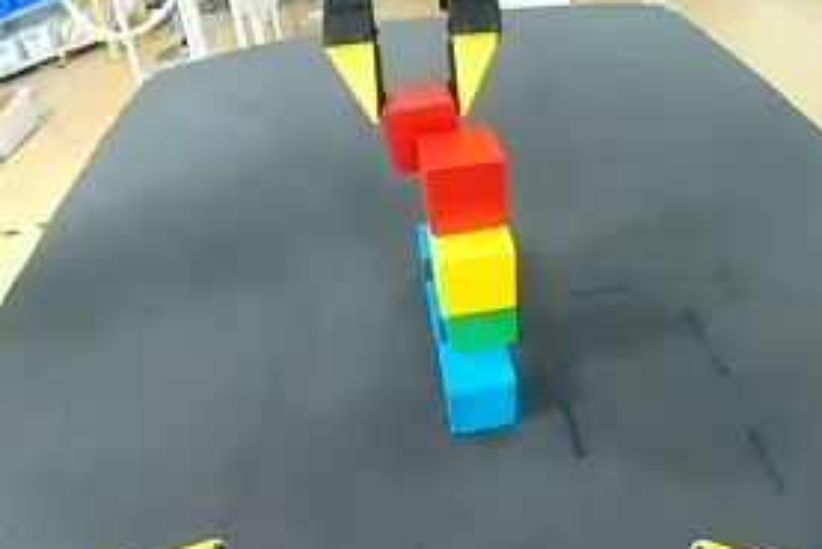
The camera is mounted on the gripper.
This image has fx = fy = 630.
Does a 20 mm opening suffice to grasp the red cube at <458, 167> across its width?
nope
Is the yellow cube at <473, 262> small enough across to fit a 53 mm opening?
yep
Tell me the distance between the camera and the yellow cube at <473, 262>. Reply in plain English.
That's 234 mm.
